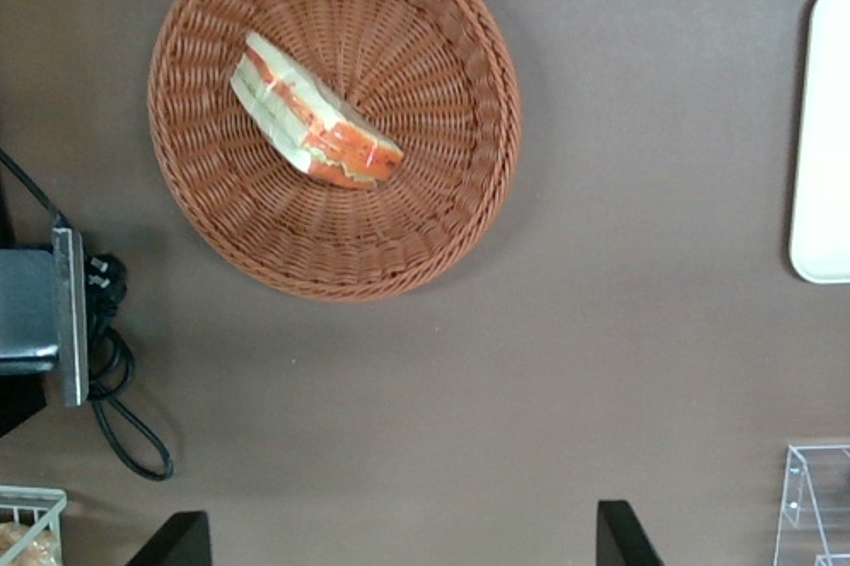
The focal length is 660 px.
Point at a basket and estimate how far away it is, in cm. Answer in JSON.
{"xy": [448, 203], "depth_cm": 57.1}
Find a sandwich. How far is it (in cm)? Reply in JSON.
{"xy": [314, 116], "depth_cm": 50.8}
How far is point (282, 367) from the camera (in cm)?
62.0
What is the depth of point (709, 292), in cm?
61.5
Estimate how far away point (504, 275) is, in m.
0.60
